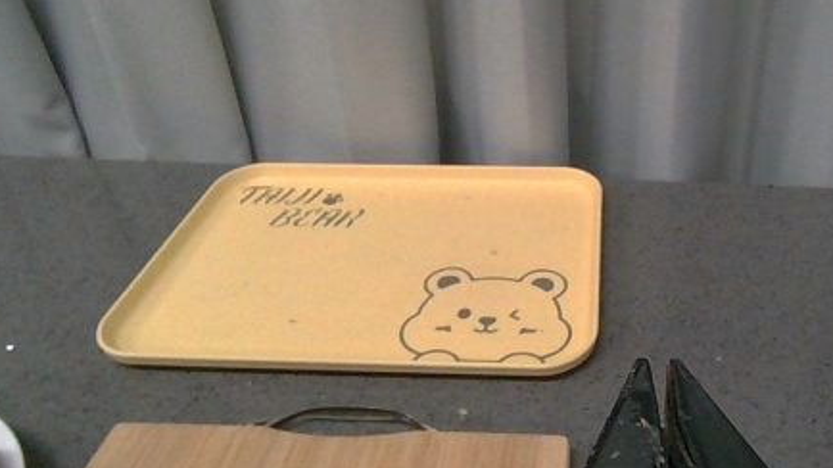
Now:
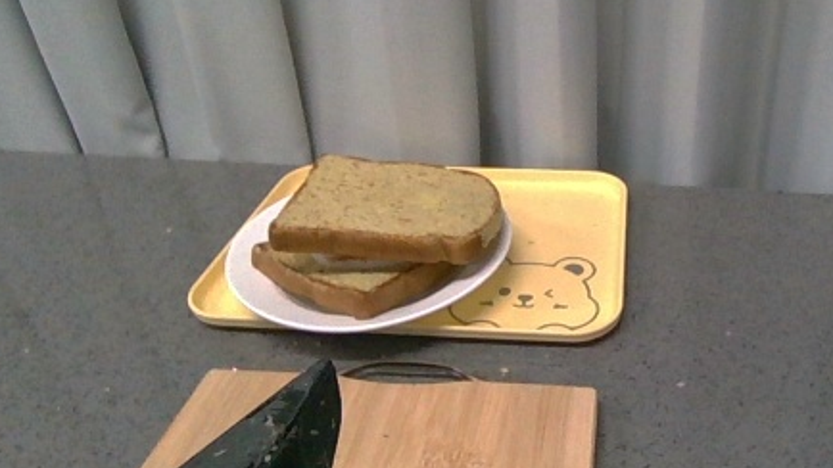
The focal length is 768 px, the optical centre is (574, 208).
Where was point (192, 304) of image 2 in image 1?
[102, 339]
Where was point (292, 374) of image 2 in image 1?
[215, 427]
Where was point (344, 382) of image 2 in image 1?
[275, 436]
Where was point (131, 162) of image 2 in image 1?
[46, 163]
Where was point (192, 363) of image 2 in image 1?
[100, 411]
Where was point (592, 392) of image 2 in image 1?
[563, 441]
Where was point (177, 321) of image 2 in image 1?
[86, 358]
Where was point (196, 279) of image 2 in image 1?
[108, 307]
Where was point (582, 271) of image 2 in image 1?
[552, 286]
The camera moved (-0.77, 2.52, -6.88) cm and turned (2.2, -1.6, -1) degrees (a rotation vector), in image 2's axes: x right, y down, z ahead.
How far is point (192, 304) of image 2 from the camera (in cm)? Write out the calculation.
In image 1: (102, 339)
Lens distortion: small
Without the rotation = (102, 339) rotated by (-2.2, 1.6, 1) degrees = (125, 359)
Parallax in x = 125 − 192 = -67 px
Pixels from centre = 125 − 574 = -449 px
Depth = (focal length × move right − pixels from centre × move ahead) / parallax = (768 × (-0.77) − (-449) × (-6.88)) / (-67) = (-591.36 − 3089.12) / (-67) = -3680.48 / (-67) = 54.9 cm
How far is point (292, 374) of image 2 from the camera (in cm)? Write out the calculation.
In image 1: (215, 427)
Lens distortion: small
Without the rotation = (215, 427) rotated by (-2.2, 1.6, 1) degrees = (233, 450)
Parallax in y = 450 − 374 = 76 px
Pixels from centre = 450 − 208 = 242 px
Depth = (focal length × move down − pixels from centre × move ahead) / parallax = (768 × 2.52 − 242 × (-6.88)) / 76 = (1935.36 − (-1664.96)) / 76 = 3600.32 / 76 = 47.4 cm
